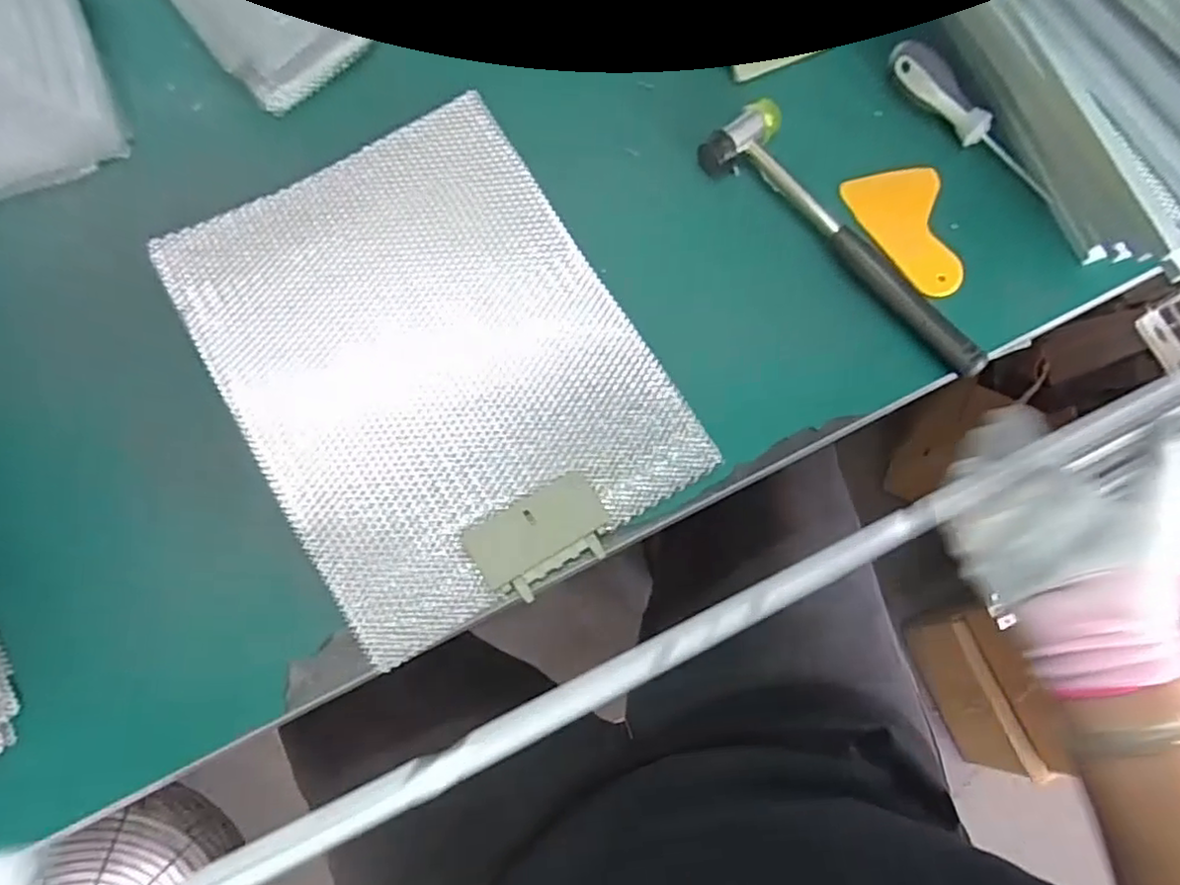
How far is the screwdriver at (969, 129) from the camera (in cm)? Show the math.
Edges: (904, 40), (1046, 202)
Real size across the line of sight ~ 15.4 cm
Size in the image = sqrt((1046 - 904)**2 + (202 - 40)**2) = 215 px
Focal length ~ 670 px
Distance = focal length * real size / size in the image = 670 * 15.4 / 215 = 48.0 cm
